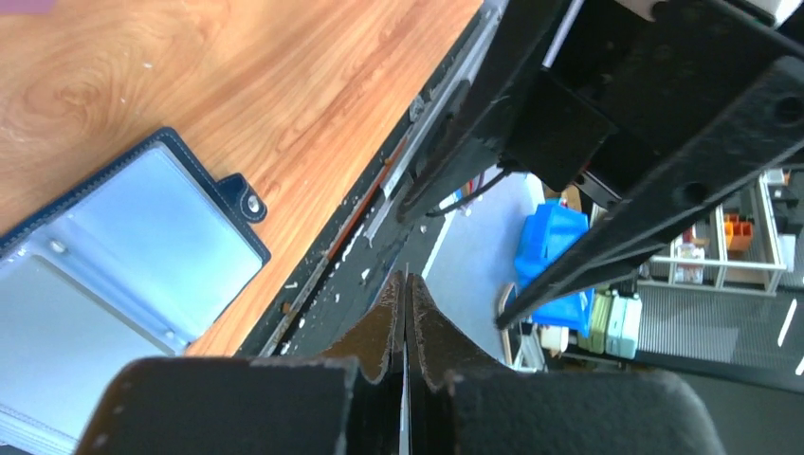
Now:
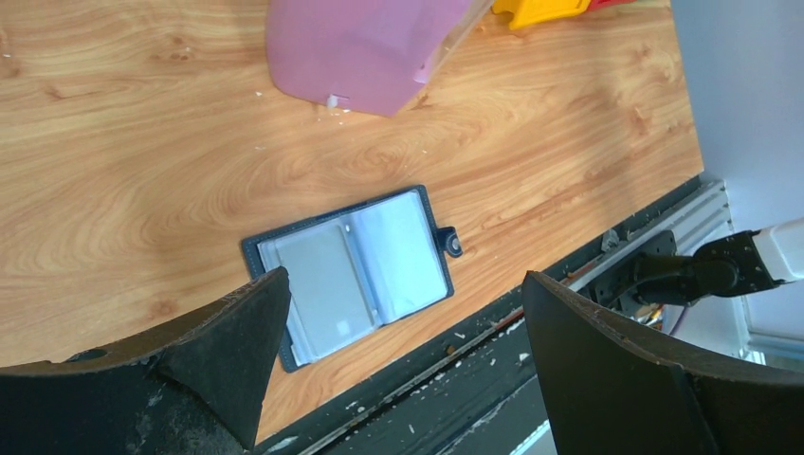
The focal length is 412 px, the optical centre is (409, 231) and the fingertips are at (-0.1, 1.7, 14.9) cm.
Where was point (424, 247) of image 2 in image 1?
[208, 219]
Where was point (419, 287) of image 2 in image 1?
[221, 275]
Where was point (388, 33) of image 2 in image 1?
out of view
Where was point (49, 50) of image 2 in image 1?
out of view
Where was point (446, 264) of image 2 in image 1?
[248, 229]
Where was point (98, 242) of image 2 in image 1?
out of view
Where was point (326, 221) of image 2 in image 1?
[6, 253]
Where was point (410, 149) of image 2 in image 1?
[118, 68]
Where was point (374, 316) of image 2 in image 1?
[167, 342]
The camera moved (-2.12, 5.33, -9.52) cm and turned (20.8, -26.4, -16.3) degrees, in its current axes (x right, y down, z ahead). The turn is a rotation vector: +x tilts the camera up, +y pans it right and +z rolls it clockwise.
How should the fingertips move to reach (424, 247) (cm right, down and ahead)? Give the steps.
Match in image 1: (208, 219)
Lens distortion: small
Without the rotation = (208, 219) rotated by (-20.8, 26.4, 16.3) degrees = (398, 340)
Disparity in y = 340 - 247 = 93 px
Pixels from centre = 340 - 231 = 109 px
Depth = (focal length × move down - pixels from centre × move ahead) / disparity = (412 × 5.33 - 109 × (-9.52)) / 93 = (2195.96 - (-1037.68)) / 93 = 3233.64 / 93 = 34.8 cm
Right of the camera = (x - centre x) × depth / focal length = (424 - 409) × 34.8 / 412 = 1.3 cm
Down from the camera = (y - centre y) × depth / focal length = (247 - 231) × 34.8 / 412 = 1.4 cm
Offset = (right, down, depth) - fingertips = (1.3, 1.4, 34.8) - (-0.1, 1.7, 14.9) = (1.4, -0.3, 19.9) cm
Would closing now pinch that exact spot? no
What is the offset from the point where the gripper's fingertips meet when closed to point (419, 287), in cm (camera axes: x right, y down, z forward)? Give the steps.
Match in image 1: (221, 275)
Lens distortion: small
Without the rotation = (221, 275) rotated by (-20.8, 26.4, 16.3) degrees = (389, 397)
Disparity in y = 397 - 287 = 110 px
Pixels from centre = 397 - 231 = 166 px
Depth = (focal length × move down - pixels from centre × move ahead) / disparity = (412 × 5.33 - 166 × (-9.52)) / 110 = (2195.96 - (-1580.32)) / 110 = 3776.28 / 110 = 34.3 cm
Right of the camera = (x - centre x) × depth / focal length = (419 - 409) × 34.3 / 412 = 0.8 cm
Down from the camera = (y - centre y) × depth / focal length = (287 - 231) × 34.3 / 412 = 4.7 cm
Offset = (right, down, depth) - fingertips = (0.8, 4.7, 34.3) - (-0.1, 1.7, 14.9) = (0.9, 3.0, 19.4) cm
Would closing now pinch that exact spot? no
